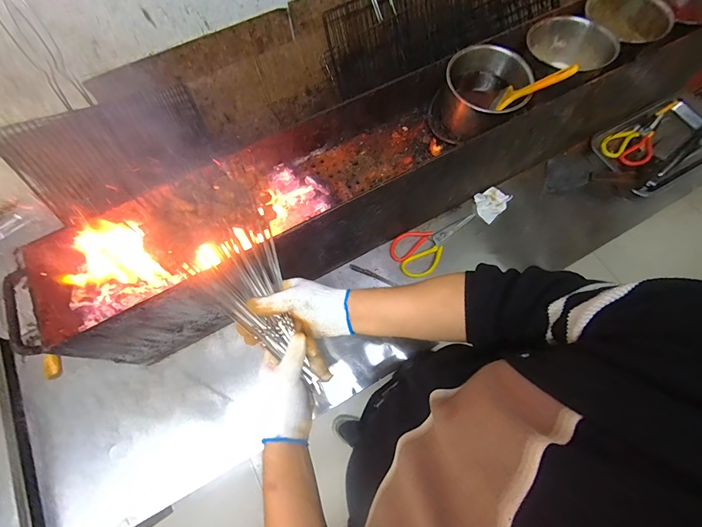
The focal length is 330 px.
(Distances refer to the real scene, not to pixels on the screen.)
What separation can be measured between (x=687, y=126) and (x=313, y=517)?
3.967 feet

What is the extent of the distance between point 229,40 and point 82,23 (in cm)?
27.1

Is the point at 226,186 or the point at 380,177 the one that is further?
the point at 380,177

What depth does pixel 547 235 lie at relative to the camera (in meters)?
0.787

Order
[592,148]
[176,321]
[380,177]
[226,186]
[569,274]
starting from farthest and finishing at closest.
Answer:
[592,148], [380,177], [176,321], [226,186], [569,274]

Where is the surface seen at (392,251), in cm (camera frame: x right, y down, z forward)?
(9.7, -2.7, 77.3)

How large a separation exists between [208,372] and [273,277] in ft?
1.134

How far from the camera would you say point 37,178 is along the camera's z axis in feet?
2.302

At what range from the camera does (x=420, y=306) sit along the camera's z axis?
424mm

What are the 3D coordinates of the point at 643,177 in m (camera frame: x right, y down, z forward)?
(0.687, -0.203, 0.777)

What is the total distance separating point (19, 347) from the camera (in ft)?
1.575

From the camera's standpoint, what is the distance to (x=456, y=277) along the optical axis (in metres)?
0.433

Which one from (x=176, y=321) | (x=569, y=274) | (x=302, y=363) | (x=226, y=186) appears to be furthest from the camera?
(x=176, y=321)

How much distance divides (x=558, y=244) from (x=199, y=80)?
36.82 inches

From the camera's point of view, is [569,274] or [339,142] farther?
[339,142]

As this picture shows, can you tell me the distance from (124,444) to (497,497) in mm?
729

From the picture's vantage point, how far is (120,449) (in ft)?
2.127

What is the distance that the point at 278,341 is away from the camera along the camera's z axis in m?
0.465

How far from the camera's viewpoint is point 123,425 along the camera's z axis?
66.4cm

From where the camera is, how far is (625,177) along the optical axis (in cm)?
77.7

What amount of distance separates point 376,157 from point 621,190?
59.3cm

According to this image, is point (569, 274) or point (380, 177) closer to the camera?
point (569, 274)

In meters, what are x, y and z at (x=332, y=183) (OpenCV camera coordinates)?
(-0.036, -0.160, 0.659)
